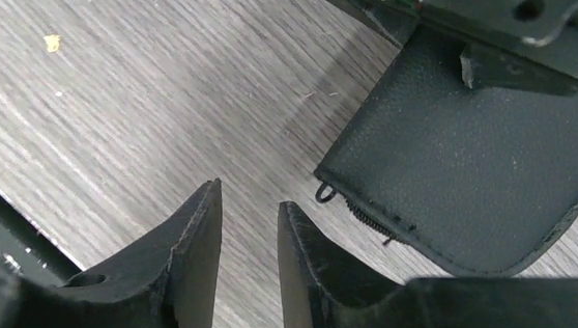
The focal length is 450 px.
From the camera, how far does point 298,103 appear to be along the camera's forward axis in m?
0.183

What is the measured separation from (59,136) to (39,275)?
0.059 metres

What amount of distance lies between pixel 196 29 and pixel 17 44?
0.237 ft

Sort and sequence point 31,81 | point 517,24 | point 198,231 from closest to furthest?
1. point 517,24
2. point 198,231
3. point 31,81

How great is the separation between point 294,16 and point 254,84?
1.24 inches

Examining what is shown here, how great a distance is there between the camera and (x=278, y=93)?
18.2 cm

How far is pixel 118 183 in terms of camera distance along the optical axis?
0.178 metres

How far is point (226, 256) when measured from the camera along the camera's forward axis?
18.6cm

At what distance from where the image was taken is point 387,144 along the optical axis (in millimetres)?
150

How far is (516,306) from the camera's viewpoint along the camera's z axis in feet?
0.113

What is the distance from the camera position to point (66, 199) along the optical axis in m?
0.177

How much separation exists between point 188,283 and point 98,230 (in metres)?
0.103

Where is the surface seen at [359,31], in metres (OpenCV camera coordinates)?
(0.028, -0.053, 0.182)

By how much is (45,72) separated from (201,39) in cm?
6.4

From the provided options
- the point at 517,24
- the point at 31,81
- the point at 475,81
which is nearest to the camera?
the point at 517,24

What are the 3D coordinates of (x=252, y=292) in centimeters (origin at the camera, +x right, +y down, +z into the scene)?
(-1.6, 5.4, 18.9)

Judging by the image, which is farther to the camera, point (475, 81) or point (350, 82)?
point (350, 82)

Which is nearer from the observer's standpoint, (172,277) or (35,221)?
(172,277)

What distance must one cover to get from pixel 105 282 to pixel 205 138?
4.27 inches

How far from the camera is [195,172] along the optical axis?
181 millimetres

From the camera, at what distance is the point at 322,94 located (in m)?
0.183

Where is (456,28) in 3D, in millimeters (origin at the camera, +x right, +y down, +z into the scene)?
(27, -22, 76)

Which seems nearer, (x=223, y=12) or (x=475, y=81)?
(x=475, y=81)
